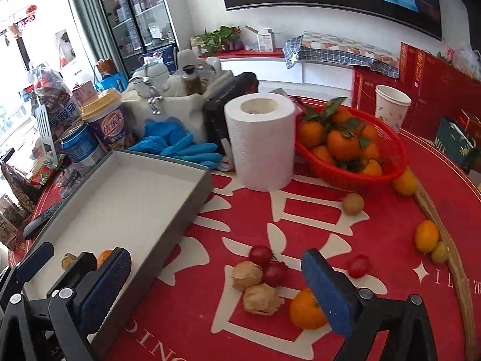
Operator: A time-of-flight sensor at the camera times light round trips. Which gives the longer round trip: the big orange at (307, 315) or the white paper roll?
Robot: the white paper roll
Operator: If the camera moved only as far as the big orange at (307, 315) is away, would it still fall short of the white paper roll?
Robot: yes
